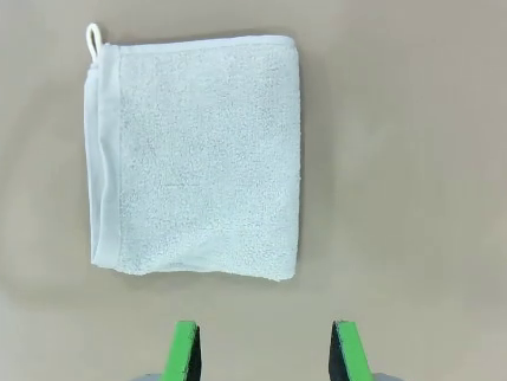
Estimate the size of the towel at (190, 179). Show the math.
True span: about 19.0 cm
Opposite edges: (187, 271), (196, 40)
Apparent span = sqrt((196 - 187)^2 + (271 - 40)^2) = 231 px
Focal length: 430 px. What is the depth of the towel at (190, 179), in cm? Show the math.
Distance = focal length * true span / apparent span = 430 * 19.0 / 231 = 35.4 cm
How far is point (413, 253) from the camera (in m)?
0.334
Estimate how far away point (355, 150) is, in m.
0.323
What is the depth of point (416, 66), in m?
0.302
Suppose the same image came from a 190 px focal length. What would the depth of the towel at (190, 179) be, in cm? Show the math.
Distance = focal length * true span / apparent span = 190 * 19.0 / 231 = 15.6 cm
